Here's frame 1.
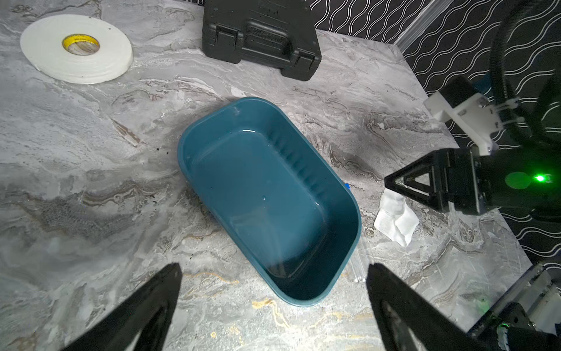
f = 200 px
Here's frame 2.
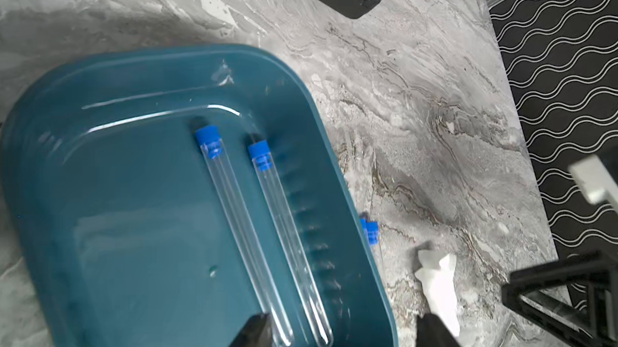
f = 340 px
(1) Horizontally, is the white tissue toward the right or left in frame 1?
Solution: Right
